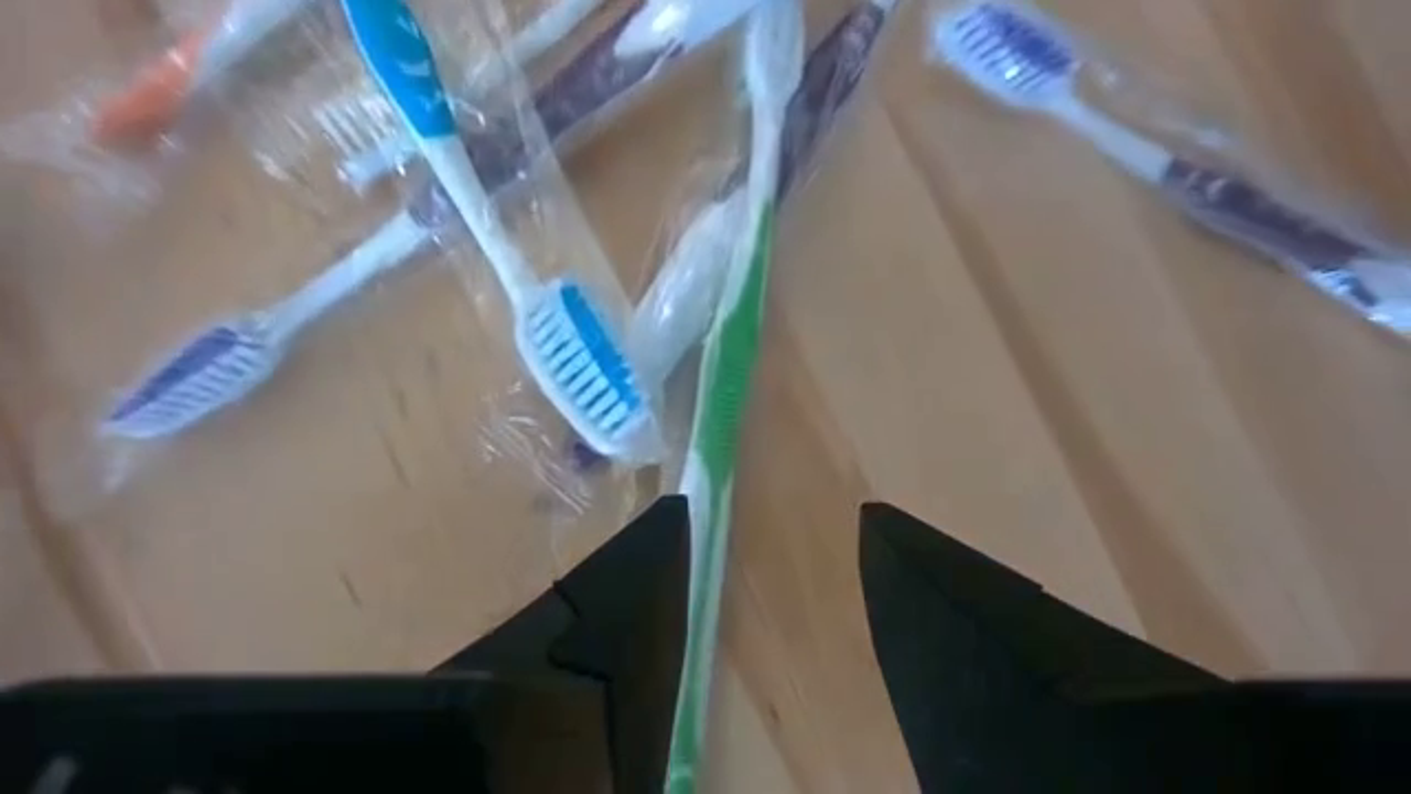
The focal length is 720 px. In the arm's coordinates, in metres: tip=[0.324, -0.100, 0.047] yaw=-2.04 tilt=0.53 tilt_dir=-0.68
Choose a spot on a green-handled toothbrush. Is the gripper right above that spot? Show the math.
Green-handled toothbrush: at (724, 378)
Spot straight below the gripper: (738, 527)
Gap right in the picture: about -0.004 m
Gap up in the picture: about 0.030 m
Picture right, in the arm's axes = (cos(yaw), sin(yaw)) = (cos(-2.04), sin(-2.04)) = (-0.452, -0.892)
Picture up, in the arm's axes = (-sin(yaw), cos(yaw)) = (0.892, -0.452)
Move = gap right * picture right + gap up * picture up = -0.004 * (-0.452, -0.892) + 0.030 * (0.892, -0.452) = (0.029, -0.010) m
New position = tip + move = (0.324, -0.100) + (0.029, -0.010) = (0.353, -0.110) m
Length of the move = sqrt(0.029^2 + (-0.010)^2) = 0.031 m
Lined up (within 0.02 m)? 0.031 >= 0.02, so no
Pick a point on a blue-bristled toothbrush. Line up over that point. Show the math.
Blue-bristled toothbrush: at (578, 362)
Spot straight below the gripper: (738, 527)
Gap right in the picture: about -0.032 m
Gap up in the picture: about 0.031 m
Picture right, in the arm's axes = (cos(yaw), sin(yaw)) = (cos(-2.04), sin(-2.04)) = (-0.452, -0.892)
Picture up, in the arm's axes = (-sin(yaw), cos(yaw)) = (0.892, -0.452)
Move = gap right * picture right + gap up * picture up = -0.032 * (-0.452, -0.892) + 0.031 * (0.892, -0.452) = (0.042, 0.015) m
New position = tip + move = (0.324, -0.100) + (0.042, 0.015) = (0.366, -0.085) m
Length of the move = sqrt(0.042^2 + 0.015^2) = 0.045 m
Lined up already (within 0.02 m)? 0.045 >= 0.02, so no
